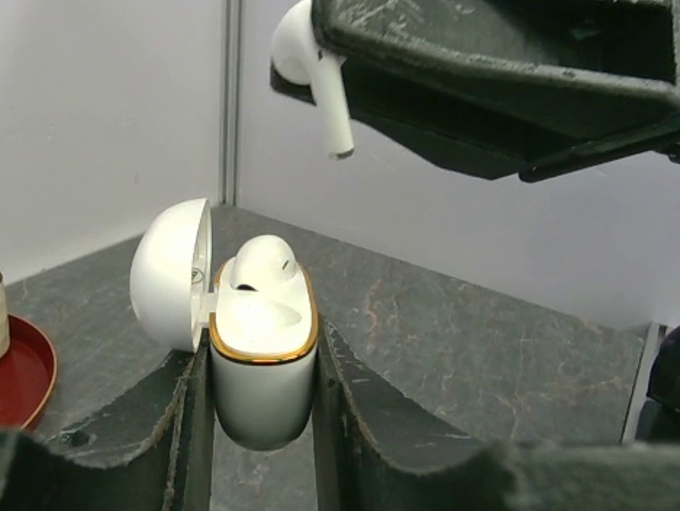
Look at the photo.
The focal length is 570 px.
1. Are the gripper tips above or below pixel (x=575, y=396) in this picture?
Above.
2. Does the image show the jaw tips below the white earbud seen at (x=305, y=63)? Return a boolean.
True.
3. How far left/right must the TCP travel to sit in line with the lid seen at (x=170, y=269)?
Left by 2.0 centimeters.
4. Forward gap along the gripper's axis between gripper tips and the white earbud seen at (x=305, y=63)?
About 1.9 centimeters.
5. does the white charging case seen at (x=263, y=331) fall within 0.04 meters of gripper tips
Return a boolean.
True
